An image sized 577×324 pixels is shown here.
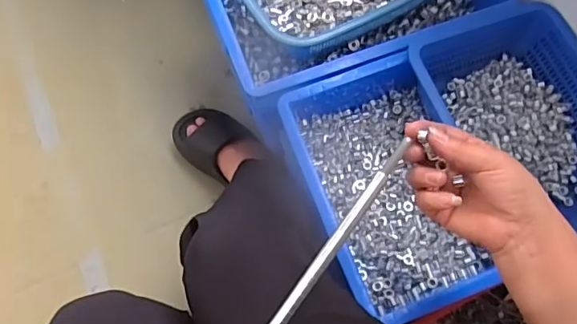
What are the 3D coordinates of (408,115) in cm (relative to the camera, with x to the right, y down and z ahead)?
(17.4, -6.9, 70.7)

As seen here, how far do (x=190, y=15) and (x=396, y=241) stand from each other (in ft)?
2.249

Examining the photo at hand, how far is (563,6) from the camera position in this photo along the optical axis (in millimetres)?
706

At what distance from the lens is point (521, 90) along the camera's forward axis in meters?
0.682

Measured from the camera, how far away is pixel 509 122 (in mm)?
652

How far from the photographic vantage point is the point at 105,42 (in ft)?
3.359

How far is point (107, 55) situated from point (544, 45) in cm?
79.9

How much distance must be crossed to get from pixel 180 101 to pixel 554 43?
0.668 m

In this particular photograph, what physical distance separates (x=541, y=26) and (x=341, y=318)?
0.500 meters

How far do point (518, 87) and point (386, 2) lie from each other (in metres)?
0.226

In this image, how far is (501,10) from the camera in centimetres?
66.1

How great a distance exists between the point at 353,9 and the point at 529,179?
41.1 centimetres

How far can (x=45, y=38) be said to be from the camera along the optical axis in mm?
1030

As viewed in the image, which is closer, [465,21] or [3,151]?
[465,21]

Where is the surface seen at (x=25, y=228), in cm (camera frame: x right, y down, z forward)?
(-45.5, 11.2, 91.3)

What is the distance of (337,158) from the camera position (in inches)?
27.09

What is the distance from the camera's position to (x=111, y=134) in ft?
3.159

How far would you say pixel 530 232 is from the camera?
387mm

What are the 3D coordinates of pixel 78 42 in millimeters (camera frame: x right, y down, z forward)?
(-423, -246, 1025)
